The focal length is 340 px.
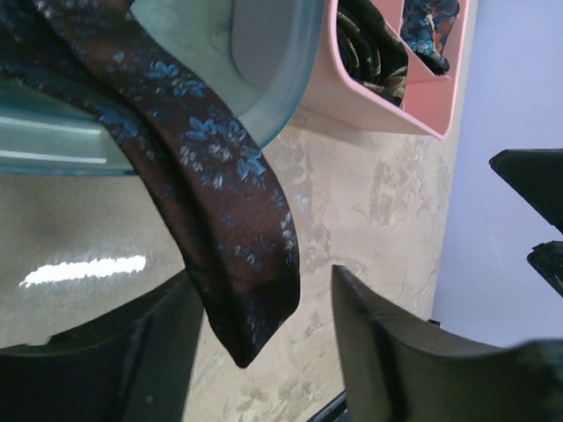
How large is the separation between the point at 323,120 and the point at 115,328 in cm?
27.0

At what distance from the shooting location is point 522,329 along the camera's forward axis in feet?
2.255

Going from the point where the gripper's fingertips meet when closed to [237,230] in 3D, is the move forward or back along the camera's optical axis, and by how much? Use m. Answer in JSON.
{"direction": "back", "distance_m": 0.040}

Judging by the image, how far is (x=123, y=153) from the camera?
98 mm

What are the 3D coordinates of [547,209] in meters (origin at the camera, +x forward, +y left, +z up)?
(0.226, -0.173, 0.003)

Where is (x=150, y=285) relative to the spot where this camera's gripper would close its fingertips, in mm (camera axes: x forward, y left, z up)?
(51, 71, -17)

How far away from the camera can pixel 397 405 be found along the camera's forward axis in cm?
6.4

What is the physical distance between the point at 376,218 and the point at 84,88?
378mm

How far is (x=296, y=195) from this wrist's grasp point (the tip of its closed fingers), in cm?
15.6

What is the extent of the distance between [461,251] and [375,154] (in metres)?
0.470

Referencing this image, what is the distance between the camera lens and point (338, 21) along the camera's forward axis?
0.725 ft

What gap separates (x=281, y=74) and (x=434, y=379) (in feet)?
0.450

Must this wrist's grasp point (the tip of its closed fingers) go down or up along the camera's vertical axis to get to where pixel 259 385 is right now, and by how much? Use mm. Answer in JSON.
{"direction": "down", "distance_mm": 125}

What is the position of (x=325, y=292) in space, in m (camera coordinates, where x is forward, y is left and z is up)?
(0.363, -0.040, -0.083)

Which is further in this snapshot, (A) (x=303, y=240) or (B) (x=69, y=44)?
(A) (x=303, y=240)

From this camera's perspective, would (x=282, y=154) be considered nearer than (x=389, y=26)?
No

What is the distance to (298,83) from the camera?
15.8cm

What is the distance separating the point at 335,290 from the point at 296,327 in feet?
0.694

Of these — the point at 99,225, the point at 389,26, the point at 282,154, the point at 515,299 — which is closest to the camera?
the point at 99,225

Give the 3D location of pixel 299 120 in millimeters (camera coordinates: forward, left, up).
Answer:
(286, -10, 78)

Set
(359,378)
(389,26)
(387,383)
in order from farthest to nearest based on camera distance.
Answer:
(389,26) > (359,378) > (387,383)

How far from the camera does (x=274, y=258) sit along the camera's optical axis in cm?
12.2

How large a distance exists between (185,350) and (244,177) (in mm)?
61

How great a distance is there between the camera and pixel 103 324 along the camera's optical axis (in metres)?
0.081

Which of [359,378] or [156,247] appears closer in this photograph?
[359,378]

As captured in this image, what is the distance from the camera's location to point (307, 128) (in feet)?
0.974

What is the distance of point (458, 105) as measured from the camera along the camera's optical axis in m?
0.680
